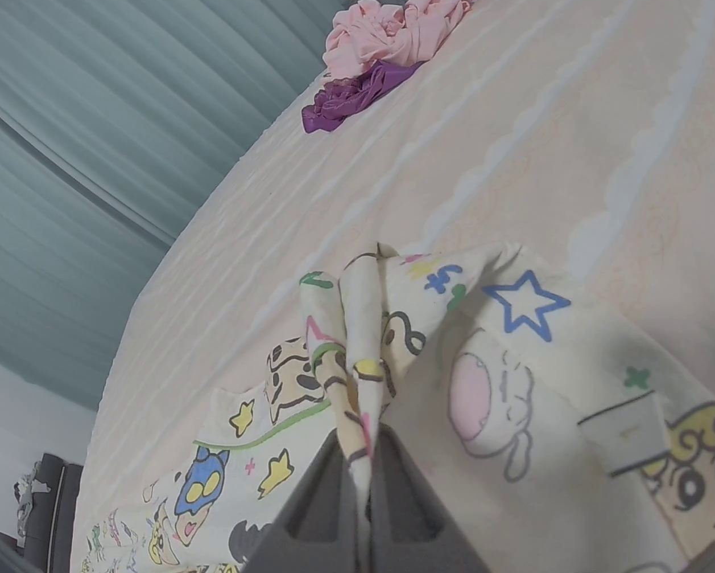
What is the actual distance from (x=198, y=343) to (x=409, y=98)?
35.1 cm

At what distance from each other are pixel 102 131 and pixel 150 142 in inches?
10.13

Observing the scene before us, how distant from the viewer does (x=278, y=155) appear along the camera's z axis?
553mm

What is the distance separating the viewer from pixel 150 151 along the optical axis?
1186mm

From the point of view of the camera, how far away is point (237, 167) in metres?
1.00

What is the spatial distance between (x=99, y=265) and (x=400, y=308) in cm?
193.2

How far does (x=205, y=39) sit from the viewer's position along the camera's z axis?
1.03 metres

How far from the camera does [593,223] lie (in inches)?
3.73

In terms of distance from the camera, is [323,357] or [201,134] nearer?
[323,357]

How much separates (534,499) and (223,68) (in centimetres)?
169.1

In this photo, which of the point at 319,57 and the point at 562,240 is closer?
the point at 562,240

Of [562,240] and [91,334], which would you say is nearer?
[562,240]

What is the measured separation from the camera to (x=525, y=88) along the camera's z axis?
159 millimetres

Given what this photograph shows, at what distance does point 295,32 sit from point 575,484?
178.3cm

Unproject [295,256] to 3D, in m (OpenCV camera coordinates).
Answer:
(-0.052, -0.025, 0.245)

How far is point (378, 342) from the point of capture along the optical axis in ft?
0.31

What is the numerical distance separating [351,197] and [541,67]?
7.02 inches

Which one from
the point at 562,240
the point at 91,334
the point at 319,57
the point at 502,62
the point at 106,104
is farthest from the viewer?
the point at 91,334

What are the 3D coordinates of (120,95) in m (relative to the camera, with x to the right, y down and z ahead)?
(-1.128, -0.895, 0.988)

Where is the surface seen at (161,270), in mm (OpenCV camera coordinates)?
(-733, -54, 977)

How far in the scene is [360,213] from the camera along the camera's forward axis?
0.21 meters

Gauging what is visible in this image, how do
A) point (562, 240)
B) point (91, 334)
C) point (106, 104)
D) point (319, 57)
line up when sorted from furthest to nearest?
1. point (91, 334)
2. point (319, 57)
3. point (106, 104)
4. point (562, 240)

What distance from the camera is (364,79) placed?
37.3cm
